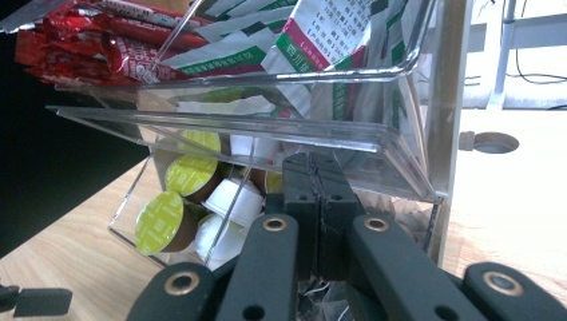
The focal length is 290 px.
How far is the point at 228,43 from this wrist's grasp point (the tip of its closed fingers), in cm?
6.7

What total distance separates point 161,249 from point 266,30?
0.177 meters

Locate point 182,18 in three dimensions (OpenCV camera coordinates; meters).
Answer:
(-0.057, -0.080, 0.163)

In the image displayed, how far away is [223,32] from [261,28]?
4.1cm

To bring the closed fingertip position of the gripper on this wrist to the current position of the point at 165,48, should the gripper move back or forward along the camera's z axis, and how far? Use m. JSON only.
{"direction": "forward", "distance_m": 0.044}

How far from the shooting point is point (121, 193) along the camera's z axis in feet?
1.586

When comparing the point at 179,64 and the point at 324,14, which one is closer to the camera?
the point at 324,14

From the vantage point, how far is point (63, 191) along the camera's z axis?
62.7cm

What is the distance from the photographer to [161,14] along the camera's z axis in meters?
0.156

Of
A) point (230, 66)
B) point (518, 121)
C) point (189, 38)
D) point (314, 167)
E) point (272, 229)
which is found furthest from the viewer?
point (518, 121)

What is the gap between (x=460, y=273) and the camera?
23.0 cm

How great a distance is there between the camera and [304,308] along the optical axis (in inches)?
6.90

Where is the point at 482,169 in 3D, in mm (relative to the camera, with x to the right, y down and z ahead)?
(219, 10, 317)

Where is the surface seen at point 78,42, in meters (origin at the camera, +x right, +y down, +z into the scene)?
(-0.118, -0.068, 0.167)

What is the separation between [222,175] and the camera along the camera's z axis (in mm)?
252

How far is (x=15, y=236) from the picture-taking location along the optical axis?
0.577m

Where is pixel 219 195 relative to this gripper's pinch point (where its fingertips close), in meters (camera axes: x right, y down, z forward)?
(-0.060, 0.022, 0.122)

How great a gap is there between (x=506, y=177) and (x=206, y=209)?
30.2 cm

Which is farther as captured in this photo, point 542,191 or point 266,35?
point 542,191

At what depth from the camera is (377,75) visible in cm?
7.8

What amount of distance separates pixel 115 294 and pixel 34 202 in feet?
1.465

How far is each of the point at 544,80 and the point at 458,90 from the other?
7.974 feet

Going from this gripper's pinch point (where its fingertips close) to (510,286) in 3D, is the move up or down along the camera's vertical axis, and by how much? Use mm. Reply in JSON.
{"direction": "down", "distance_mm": 17}

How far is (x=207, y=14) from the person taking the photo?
16.9 centimetres

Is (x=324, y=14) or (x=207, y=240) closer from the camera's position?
(x=324, y=14)

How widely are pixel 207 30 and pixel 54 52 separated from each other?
123mm

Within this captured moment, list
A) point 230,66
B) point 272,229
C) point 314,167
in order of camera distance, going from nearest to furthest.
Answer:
point 272,229 → point 314,167 → point 230,66
